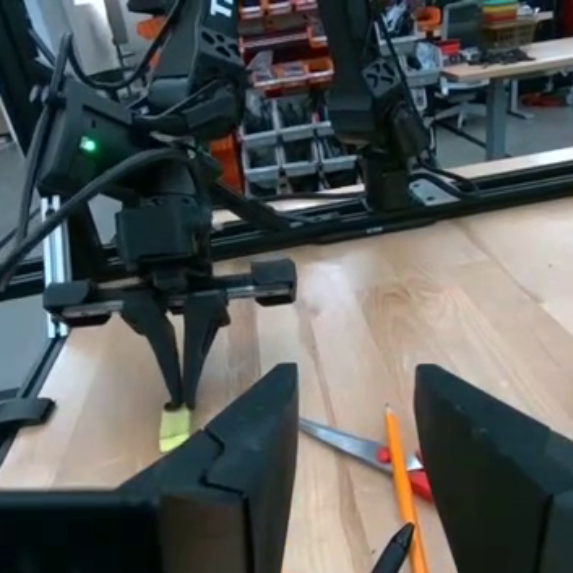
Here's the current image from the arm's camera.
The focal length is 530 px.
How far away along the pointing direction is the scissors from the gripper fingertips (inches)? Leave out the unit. 6.6
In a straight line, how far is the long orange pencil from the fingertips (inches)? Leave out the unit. 7.6
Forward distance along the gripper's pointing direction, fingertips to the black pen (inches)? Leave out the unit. 3.3
